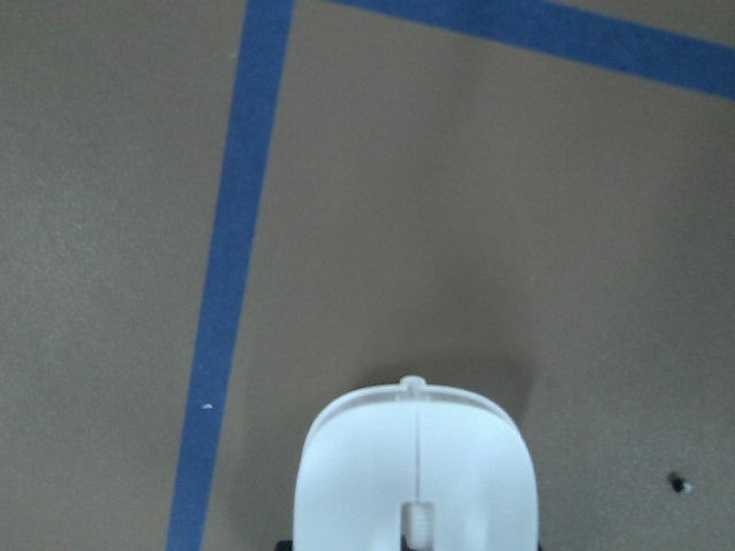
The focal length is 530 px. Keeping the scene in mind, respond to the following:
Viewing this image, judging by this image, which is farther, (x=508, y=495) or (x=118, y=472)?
(x=118, y=472)

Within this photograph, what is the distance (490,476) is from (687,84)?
10.1 centimetres

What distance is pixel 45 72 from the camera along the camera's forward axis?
0.124 meters

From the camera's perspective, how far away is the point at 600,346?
0.139m

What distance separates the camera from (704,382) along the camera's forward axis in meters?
0.141

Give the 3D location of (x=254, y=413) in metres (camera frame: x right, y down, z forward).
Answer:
(-0.031, 0.038, 0.147)

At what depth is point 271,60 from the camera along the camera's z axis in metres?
0.121

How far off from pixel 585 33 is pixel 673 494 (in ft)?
0.416

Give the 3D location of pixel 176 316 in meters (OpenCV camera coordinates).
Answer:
(-0.050, 0.010, 0.140)

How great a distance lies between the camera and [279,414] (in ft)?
0.483

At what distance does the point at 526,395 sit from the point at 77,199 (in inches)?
4.97

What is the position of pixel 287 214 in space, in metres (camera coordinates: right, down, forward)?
(-0.020, -0.016, 0.132)

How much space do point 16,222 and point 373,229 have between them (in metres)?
0.090

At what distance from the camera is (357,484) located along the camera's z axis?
12.8cm

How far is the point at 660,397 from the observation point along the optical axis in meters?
0.143

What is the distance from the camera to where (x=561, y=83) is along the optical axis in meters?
0.121

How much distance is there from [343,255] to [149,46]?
0.066 meters

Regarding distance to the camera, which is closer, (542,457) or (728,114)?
(728,114)

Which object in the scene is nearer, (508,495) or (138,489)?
(508,495)

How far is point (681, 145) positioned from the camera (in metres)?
0.124

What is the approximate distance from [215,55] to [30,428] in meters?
0.116
